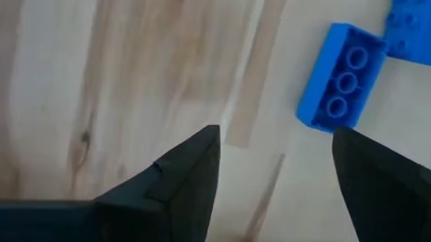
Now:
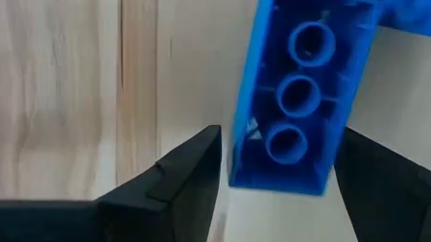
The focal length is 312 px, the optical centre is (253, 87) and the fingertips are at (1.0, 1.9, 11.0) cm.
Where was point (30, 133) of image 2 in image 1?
[191, 89]
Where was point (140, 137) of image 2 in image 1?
[251, 96]
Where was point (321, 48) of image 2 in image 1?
[360, 60]
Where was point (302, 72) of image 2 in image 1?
[351, 71]
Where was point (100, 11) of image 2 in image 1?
[247, 27]
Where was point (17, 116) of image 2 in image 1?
[187, 78]
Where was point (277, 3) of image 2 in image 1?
[348, 38]
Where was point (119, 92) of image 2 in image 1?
[247, 69]
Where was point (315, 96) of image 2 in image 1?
[354, 84]
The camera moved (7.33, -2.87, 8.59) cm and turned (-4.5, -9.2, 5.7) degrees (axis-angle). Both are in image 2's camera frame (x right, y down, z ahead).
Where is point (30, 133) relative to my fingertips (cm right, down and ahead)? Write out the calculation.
In image 1: (191, 89)
Lens distortion: small
With the camera's turn undone = (191, 89) rotated by (4.5, 9.2, -5.7) degrees = (241, 68)
Parallax in x = 241 - 30 = 211 px
Pixels from centre = 241 - 253 = -12 px
Depth = (focal length × move right - pixels from centre × move ahead) / parallax = (312 × 7.33 - (-12) × 8.59) / 211 = (2286.96 - (-103.08)) / 211 = 2390.04 / 211 = 11.3 cm
Right of the camera = (x - centre x) × depth / focal length = (30 - 253) × 11.3 / 312 = -8.1 cm
Down from the camera = (y - centre y) × depth / focal length = (133 - 87) × 11.3 / 312 = 1.7 cm
From the fingertips = (right, down, depth) - fingertips = (-8.1, 1.7, 11.3) - (1.0, 1.9, 11.0) = (-9.1, -0.2, 0.3) cm
Between the fingers? no
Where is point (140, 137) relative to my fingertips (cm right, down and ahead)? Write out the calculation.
In image 1: (251, 96)
Lens distortion: small
With the camera's turn undone = (251, 96) rotated by (4.5, 9.2, -5.7) degrees = (301, 69)
Parallax in x = 301 - 140 = 161 px
Pixels from centre = 301 - 253 = 48 px
Depth = (focal length × move right - pixels from centre × move ahead) / parallax = (312 × 7.33 - 48 × 8.59) / 161 = (2286.96 - 412.32) / 161 = 1874.64 / 161 = 11.6 cm
Right of the camera = (x - centre x) × depth / focal length = (140 - 253) × 11.6 / 312 = -4.2 cm
Down from the camera = (y - centre y) × depth / focal length = (137 - 87) × 11.6 / 312 = 1.9 cm
From the fingertips = (right, down, depth) - fingertips = (-4.2, 1.9, 11.6) - (1.0, 1.9, 11.0) = (-5.2, 0.0, 0.6) cm
Between the fingers? no
